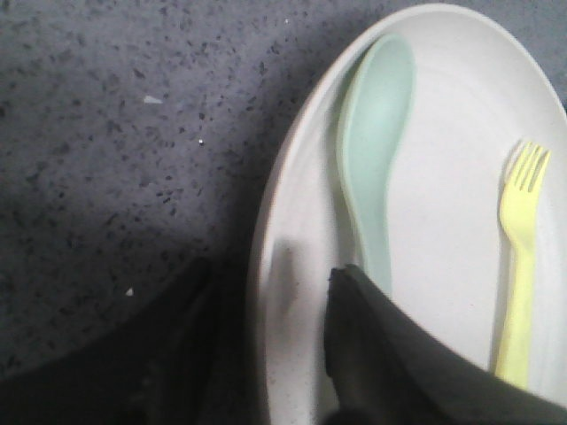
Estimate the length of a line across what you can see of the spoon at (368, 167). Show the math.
Real size: about 7.3 cm
Edges: (359, 249), (384, 36)
Size in pixels = sqrt((384 - 359)^2 + (249 - 36)^2) = 214 px
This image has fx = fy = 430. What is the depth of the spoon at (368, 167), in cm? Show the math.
Depth = focal length * real size / size in pixels = 430 * 7.3 / 214 = 14.7 cm
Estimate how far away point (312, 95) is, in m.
0.128
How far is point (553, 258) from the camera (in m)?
0.248
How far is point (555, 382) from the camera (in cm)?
23.6
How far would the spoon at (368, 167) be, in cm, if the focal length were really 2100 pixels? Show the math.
Depth = focal length * real size / size in pixels = 2100 * 7.3 / 214 = 71.6 cm
